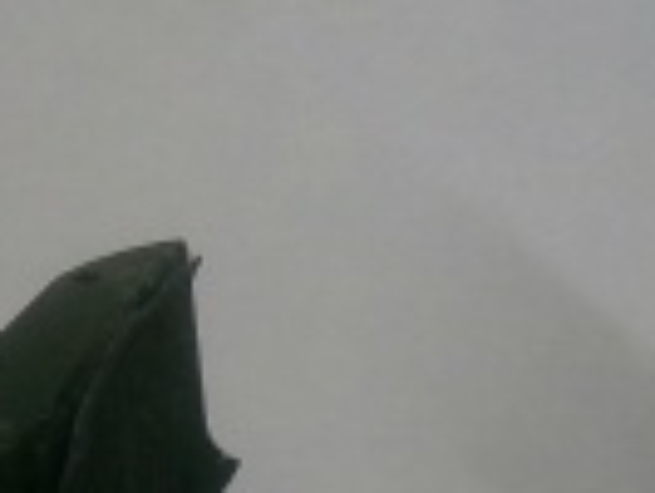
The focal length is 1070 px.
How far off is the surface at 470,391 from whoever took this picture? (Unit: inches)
The depth is 5.8 in.
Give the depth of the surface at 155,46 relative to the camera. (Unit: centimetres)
The surface at 155,46 sits about 20.4 cm away.
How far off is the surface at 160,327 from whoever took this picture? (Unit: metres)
That's 0.093 m.
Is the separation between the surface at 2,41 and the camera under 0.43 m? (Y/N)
Y
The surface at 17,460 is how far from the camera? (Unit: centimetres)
Approximately 7.0 cm.
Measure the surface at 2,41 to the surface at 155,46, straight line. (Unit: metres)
They're about 0.035 m apart.
